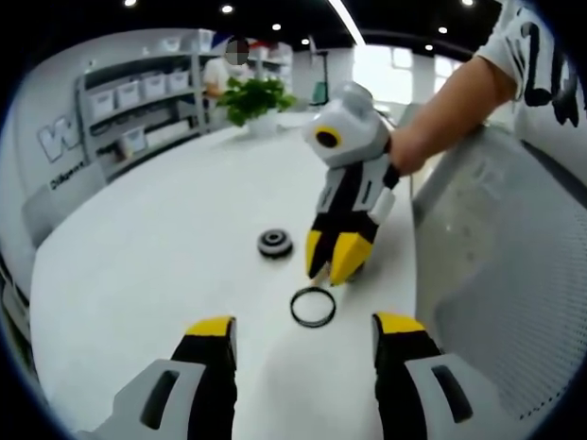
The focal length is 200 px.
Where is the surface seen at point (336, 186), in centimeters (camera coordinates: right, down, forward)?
(4.8, -3.7, 21.7)

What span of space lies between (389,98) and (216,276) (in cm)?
507.2

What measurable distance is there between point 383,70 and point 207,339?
5.28 metres

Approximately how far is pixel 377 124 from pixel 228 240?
9.30 inches

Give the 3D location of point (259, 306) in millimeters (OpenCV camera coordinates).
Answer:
(-34, 86, 186)

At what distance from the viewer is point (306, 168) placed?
18.67 inches

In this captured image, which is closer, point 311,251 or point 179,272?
point 311,251

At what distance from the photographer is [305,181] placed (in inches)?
16.12

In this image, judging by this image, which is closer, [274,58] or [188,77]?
[188,77]

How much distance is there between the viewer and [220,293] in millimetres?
200

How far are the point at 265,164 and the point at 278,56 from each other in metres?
4.15

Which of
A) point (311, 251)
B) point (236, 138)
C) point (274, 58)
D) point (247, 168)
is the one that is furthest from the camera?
point (274, 58)

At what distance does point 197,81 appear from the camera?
179.2 centimetres

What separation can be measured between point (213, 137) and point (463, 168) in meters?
1.18

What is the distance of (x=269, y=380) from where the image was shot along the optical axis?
0.406 feet

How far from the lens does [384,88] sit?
3.60 m

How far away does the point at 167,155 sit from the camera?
86.0 cm

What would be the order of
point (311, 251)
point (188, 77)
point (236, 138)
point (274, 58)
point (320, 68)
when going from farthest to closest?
point (320, 68) > point (274, 58) > point (188, 77) > point (236, 138) > point (311, 251)

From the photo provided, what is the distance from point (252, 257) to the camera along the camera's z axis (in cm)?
24.3

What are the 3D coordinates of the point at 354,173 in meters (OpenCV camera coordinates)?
(0.067, -0.052, 0.210)

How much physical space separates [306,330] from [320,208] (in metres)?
0.13

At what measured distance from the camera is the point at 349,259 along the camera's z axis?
0.16 meters

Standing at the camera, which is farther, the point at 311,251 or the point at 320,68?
the point at 320,68
